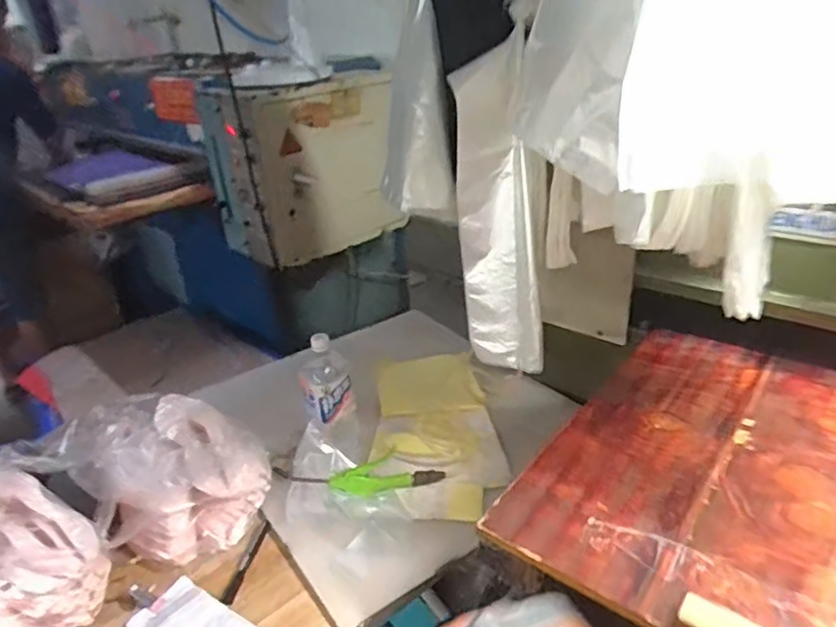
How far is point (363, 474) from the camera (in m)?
0.94
